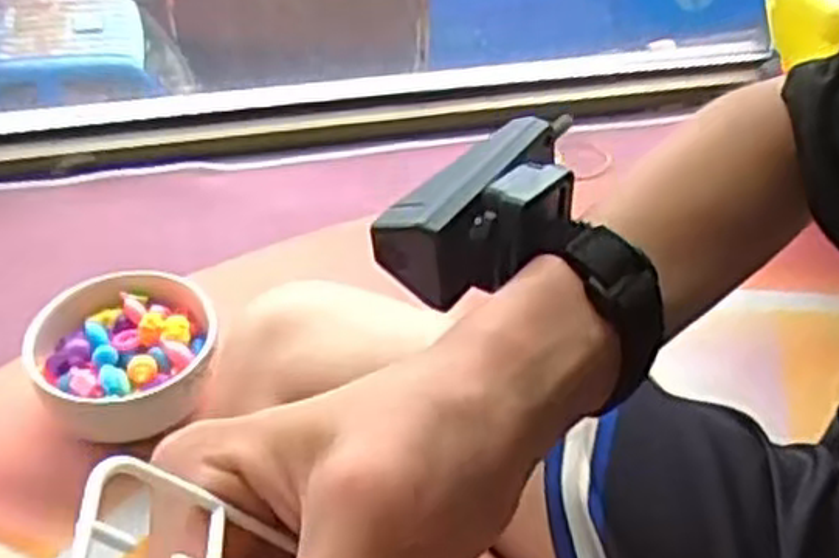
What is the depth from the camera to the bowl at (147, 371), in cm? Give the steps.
Edge pixels: (20, 356), (212, 356)
Actual size parallel to the image plane ≈ 11.5 cm
Size in pixels = 212 - 20 = 192 px
Focal length ≈ 1000 px
Distance from the camera = focal length * actual size / size in pixels = 1000 * 11.5 / 192 = 59.9 cm
